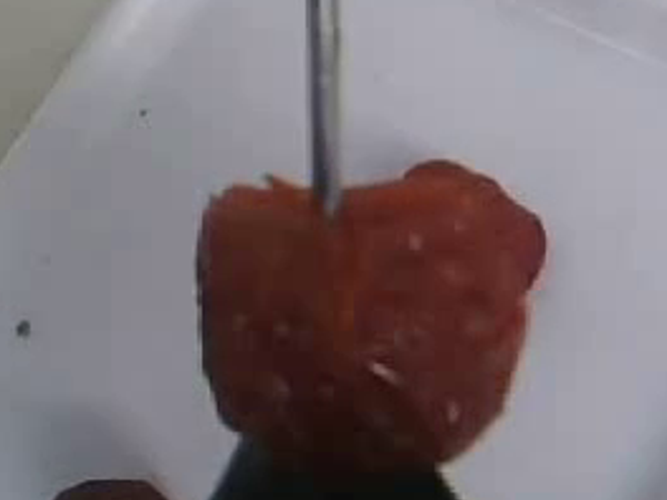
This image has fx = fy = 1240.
distance from camera to the surface at <440, 281>? -> 0.102 m
Where along the depth axis is the surface at <559, 445>, counting from the camera? -> 0.217 m
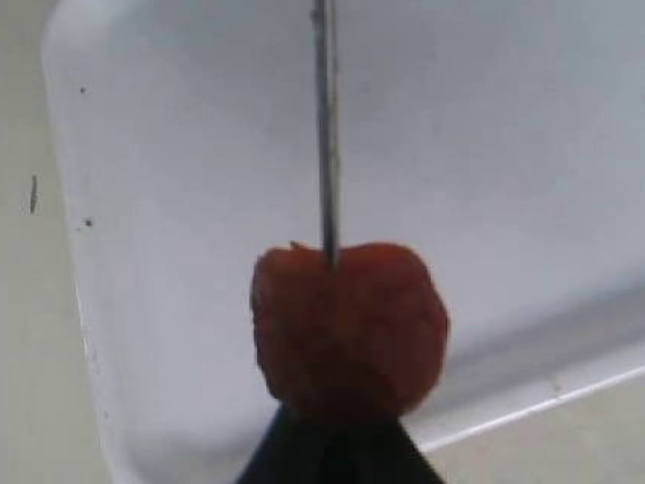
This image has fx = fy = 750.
distance from camera to the skewered date at <350, 331>? -> 0.099 m
Where along the depth axis is the metal skewer at <324, 82>, counting from the camera? -> 0.222 m
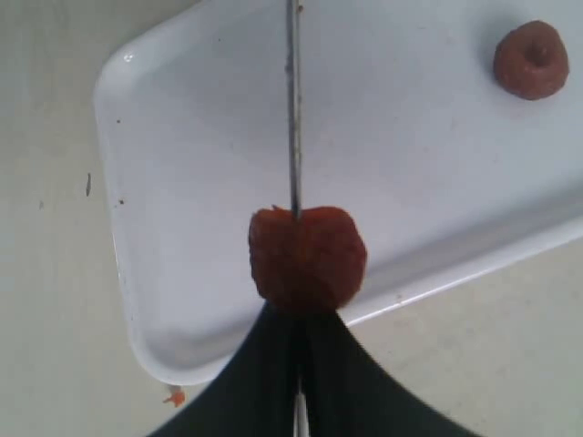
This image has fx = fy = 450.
distance from camera to the surface at <246, 128>? -> 0.229 m
Where along the depth axis is the skewer at <293, 109>, counting from the camera? -> 0.220 m
